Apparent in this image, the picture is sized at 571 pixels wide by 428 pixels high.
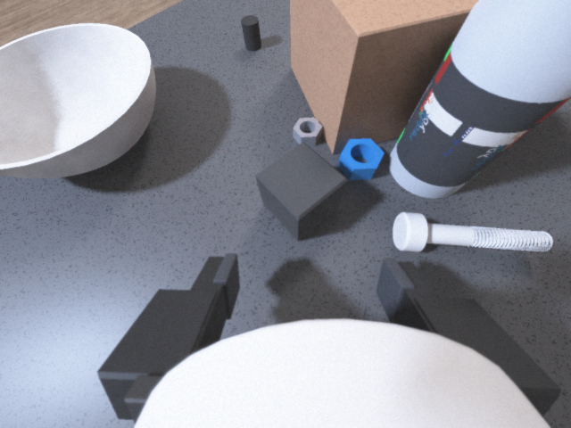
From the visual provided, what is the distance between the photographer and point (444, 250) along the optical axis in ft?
0.478

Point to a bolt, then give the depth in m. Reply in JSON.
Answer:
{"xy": [417, 232], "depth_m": 0.128}

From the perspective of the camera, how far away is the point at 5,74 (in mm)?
179

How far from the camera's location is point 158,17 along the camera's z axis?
10.65 inches

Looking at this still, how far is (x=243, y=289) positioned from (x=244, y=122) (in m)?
0.134

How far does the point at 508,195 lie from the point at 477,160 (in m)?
0.065

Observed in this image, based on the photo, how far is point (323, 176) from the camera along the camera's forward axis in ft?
0.421

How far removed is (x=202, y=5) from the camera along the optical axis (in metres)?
0.277

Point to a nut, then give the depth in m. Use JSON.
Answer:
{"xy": [363, 152], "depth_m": 0.172}

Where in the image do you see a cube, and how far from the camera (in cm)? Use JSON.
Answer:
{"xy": [301, 189], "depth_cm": 12.6}

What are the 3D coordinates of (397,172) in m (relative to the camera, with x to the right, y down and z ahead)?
(0.077, -0.029, 0.163)

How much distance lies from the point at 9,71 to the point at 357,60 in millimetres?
257

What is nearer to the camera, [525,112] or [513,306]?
[525,112]

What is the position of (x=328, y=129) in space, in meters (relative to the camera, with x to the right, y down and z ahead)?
(0.032, -0.062, 0.172)

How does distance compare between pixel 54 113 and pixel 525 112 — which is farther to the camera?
pixel 54 113

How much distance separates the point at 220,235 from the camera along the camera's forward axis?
0.156m

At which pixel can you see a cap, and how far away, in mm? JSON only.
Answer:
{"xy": [252, 33], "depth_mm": 222}

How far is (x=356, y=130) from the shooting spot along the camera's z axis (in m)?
0.161

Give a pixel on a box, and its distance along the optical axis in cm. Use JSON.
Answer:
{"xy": [369, 61], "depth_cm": 11.7}

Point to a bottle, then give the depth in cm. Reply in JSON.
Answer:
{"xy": [486, 94], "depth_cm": 9.5}

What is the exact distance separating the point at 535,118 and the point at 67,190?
0.279 meters

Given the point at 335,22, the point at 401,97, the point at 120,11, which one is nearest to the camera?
the point at 335,22

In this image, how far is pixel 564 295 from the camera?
0.132m
